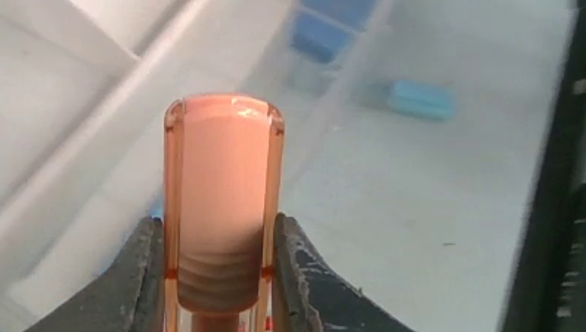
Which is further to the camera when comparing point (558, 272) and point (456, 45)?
point (456, 45)

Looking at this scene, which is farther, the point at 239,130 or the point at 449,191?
the point at 449,191

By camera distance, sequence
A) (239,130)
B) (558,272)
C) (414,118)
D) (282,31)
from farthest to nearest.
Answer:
(414,118)
(558,272)
(282,31)
(239,130)

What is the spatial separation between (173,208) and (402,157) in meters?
0.346

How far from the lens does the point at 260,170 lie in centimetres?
13.8

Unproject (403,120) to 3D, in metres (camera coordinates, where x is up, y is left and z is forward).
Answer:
(0.034, -0.081, 0.481)

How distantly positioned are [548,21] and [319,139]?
0.222m

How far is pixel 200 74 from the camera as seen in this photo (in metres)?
0.318

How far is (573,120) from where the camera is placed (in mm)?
498

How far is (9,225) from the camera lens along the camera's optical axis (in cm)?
19.6

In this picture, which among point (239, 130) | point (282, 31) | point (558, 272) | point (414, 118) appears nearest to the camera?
point (239, 130)

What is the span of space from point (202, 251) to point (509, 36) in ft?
1.526

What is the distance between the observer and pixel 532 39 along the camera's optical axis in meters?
0.523

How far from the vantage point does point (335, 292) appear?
0.313 feet

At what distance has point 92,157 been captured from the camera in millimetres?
217

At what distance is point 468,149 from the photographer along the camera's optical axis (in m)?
0.474

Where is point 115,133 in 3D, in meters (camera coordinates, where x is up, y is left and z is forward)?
(0.012, 0.065, 0.225)

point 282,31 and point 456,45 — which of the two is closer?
point 282,31

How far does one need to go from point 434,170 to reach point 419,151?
1.8 centimetres

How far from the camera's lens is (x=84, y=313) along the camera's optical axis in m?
0.085

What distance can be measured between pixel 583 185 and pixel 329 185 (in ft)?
0.588

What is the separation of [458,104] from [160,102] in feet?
0.992

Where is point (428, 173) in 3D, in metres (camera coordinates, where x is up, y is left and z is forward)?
(-0.005, -0.095, 0.464)
